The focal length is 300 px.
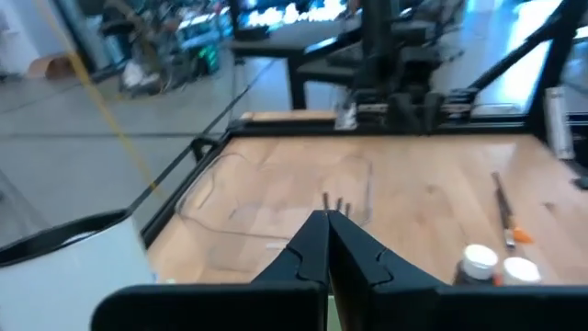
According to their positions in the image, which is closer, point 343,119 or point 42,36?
point 343,119

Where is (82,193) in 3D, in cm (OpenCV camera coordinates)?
(-159.0, 18.6, 218.7)

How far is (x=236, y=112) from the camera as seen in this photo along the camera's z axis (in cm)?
324.6

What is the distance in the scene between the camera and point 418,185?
1.813 ft

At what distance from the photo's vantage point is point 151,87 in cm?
419.0

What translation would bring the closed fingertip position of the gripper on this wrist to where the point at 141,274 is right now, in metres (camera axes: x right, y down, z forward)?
(-0.139, 0.069, 0.136)

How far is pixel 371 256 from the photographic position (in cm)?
7.0

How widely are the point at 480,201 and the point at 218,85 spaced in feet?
13.750

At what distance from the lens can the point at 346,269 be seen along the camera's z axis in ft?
0.252

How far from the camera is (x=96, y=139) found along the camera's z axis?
303.3 cm

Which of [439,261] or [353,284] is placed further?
[439,261]

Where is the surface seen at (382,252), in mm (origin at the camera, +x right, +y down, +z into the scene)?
(21, 20, 72)

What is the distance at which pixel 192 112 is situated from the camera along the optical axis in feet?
11.224

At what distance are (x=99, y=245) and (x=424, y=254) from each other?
1.269ft

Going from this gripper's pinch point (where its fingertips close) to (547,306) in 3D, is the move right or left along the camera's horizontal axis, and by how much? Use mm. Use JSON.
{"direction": "right", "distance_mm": 20}

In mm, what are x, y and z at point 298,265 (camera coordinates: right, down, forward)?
(0, 21, 66)

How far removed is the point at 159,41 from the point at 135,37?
0.984 feet

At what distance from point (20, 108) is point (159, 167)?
3.367 metres

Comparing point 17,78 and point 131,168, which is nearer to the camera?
point 131,168

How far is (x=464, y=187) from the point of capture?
1.752ft

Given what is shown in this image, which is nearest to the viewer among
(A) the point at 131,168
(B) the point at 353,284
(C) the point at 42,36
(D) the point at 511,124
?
(B) the point at 353,284

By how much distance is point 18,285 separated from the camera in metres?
0.191

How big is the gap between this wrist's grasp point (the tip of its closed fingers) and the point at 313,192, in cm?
45.6

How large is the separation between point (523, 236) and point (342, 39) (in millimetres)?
1071

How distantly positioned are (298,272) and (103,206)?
2.378m

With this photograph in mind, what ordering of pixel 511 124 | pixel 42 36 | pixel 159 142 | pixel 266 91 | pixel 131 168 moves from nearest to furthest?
1. pixel 511 124
2. pixel 131 168
3. pixel 159 142
4. pixel 266 91
5. pixel 42 36

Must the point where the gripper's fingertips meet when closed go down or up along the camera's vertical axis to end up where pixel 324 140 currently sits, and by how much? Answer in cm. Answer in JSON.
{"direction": "up", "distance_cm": 8.9}
